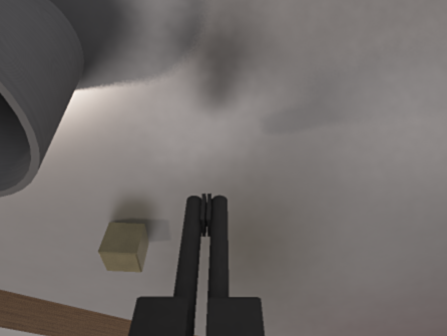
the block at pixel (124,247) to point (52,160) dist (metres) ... 0.093
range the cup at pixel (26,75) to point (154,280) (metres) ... 0.298
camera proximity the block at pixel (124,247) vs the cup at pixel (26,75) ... cup
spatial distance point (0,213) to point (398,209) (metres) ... 0.364
